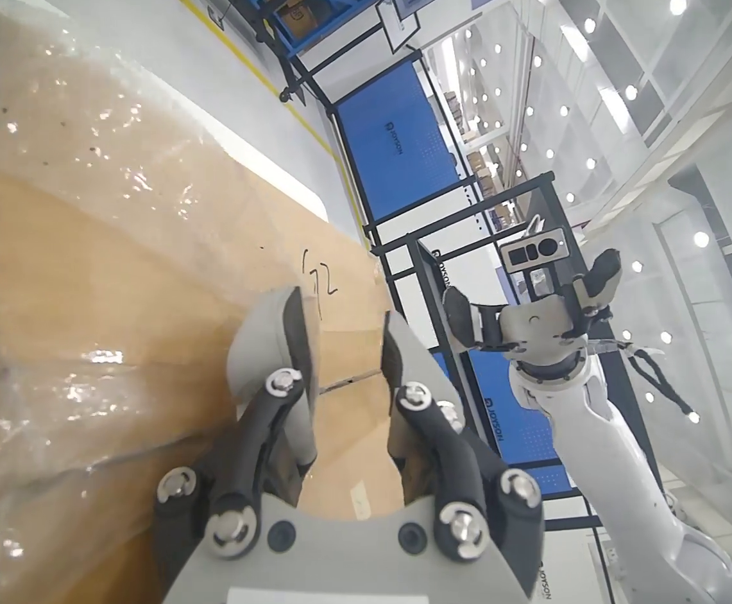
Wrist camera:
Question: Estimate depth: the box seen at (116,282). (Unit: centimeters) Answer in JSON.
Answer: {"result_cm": 7.7}

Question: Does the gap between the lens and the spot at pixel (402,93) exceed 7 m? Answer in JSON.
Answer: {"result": false}

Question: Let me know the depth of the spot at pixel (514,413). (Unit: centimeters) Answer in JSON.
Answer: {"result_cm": 267.1}

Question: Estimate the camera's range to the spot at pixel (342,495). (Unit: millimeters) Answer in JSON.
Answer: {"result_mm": 133}

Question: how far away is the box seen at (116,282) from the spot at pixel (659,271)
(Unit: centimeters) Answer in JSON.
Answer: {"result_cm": 633.1}

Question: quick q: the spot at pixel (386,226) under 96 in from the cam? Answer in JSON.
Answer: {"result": false}

